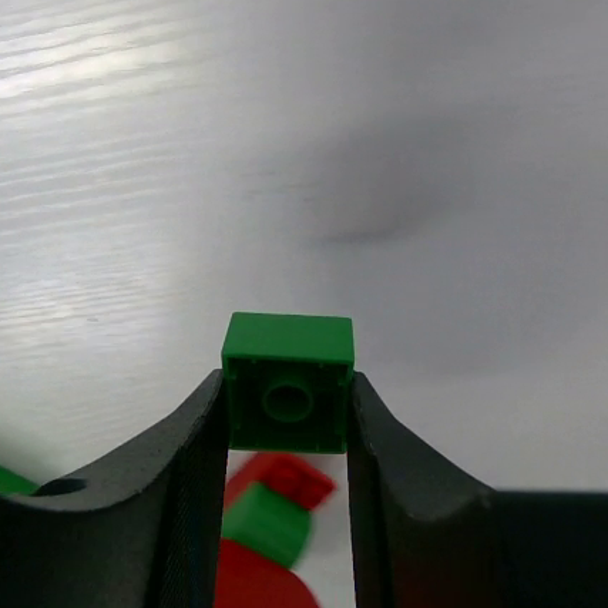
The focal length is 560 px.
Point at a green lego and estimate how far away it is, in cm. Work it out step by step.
Location: (288, 365)
Edges: (283, 450), (290, 315)
Size in pixels = sqrt((290 - 283)**2 + (450 - 315)**2) = 135 px
Actual size ~ 3.5 cm
Distance from the camera = focal length * actual size / size in pixels = 560 * 3.5 / 135 = 14.5 cm
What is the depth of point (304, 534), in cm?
22.3
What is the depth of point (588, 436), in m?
0.253
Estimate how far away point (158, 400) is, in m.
0.222
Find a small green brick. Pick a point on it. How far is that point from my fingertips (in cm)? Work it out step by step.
Where the fingertips would meet: at (290, 378), depth ~ 14.9 cm
Small green brick: at (262, 519), depth ~ 21.5 cm
Ahead = object depth - fingertip depth = 21.5 - 14.9 = 6.6 cm
Right of the fingertips ~ -1.4 cm
Down from the fingertips ~ 6.2 cm
Total distance = sqrt(ahead**2 + right**2 + down**2) = sqrt(6.6**2 + (-1.4)**2 + 6.2**2) = 9.2 cm
